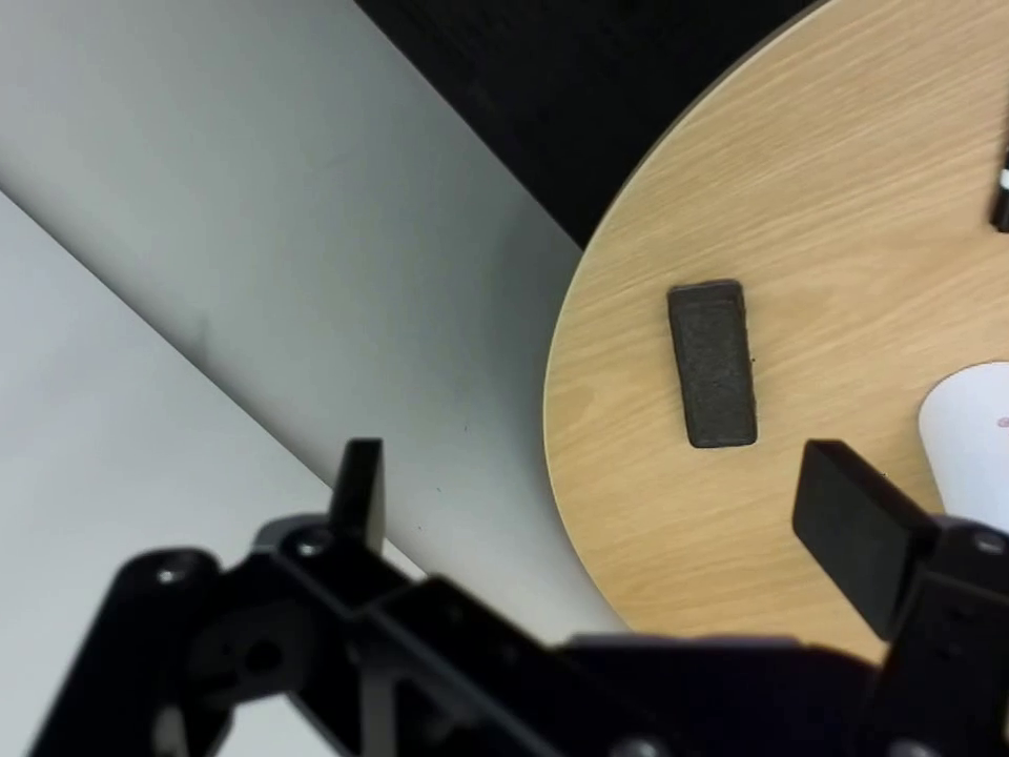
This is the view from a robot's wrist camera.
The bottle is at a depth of 45.3 cm.
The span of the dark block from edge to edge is 5.1 cm.
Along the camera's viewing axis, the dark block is 55.2 cm out.
